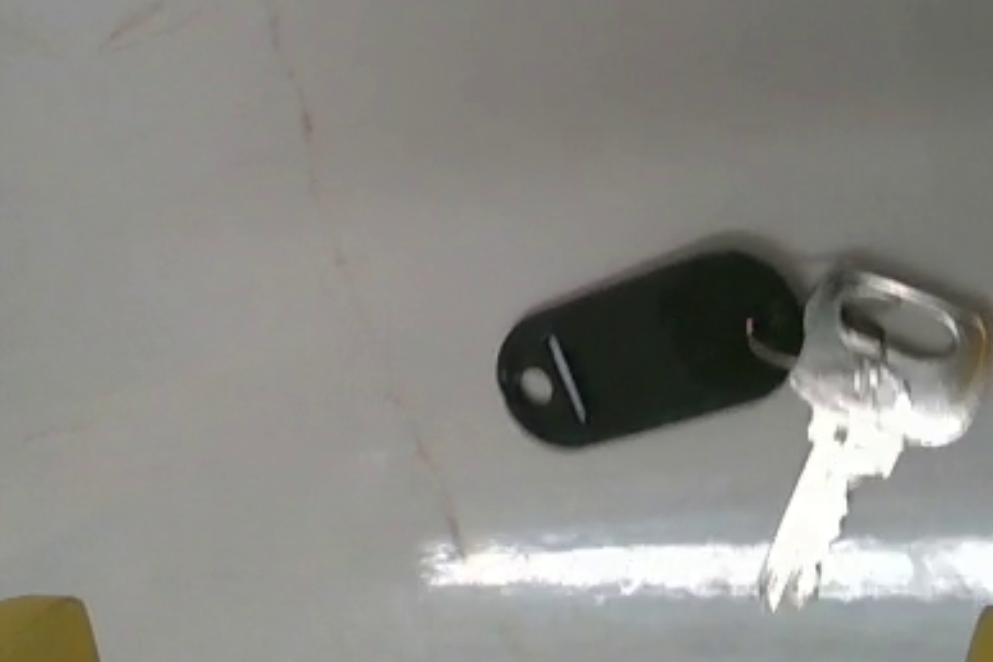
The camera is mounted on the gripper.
Which direction, left or right in the image, do you nudge the silver blade located at (x=830, y=488) to move it nearer the black-headed key located at (x=650, y=345)? left
If the silver blade located at (x=830, y=488) is pushed straight away from the black-headed key located at (x=650, y=345), which way does the silver blade located at (x=830, y=488) slide in the image, left or right? right
